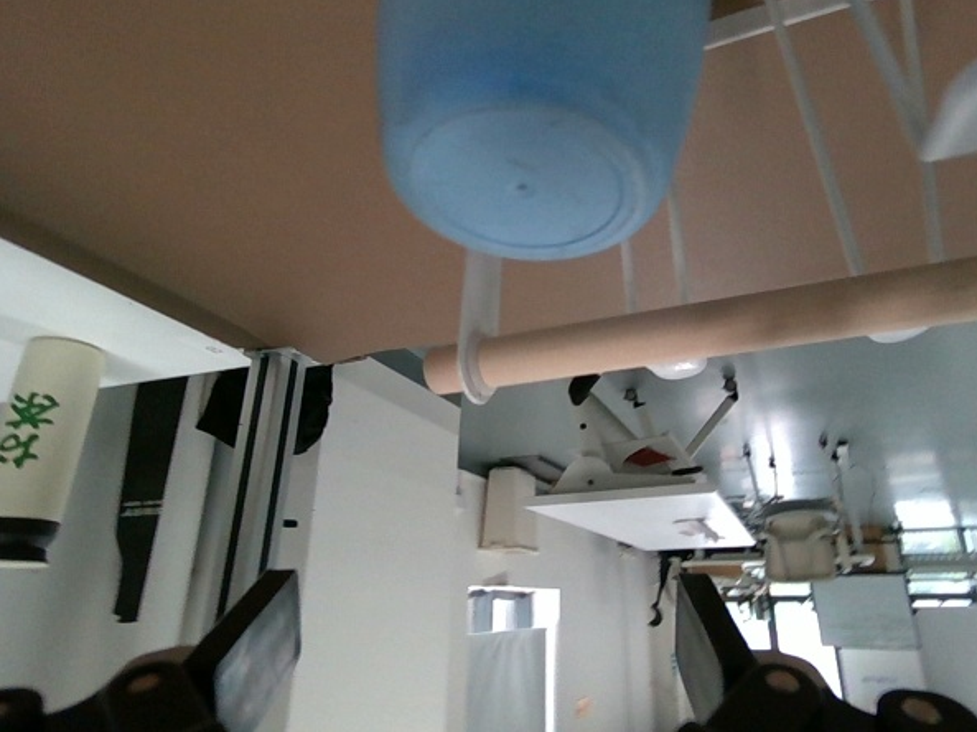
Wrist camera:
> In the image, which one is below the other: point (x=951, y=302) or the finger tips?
In the image, the finger tips are below point (x=951, y=302).
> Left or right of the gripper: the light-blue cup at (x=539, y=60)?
The lateral correction needed for the light-blue cup at (x=539, y=60) is to the right.
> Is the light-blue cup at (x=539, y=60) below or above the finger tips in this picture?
The light-blue cup at (x=539, y=60) appears above the finger tips in the picture.
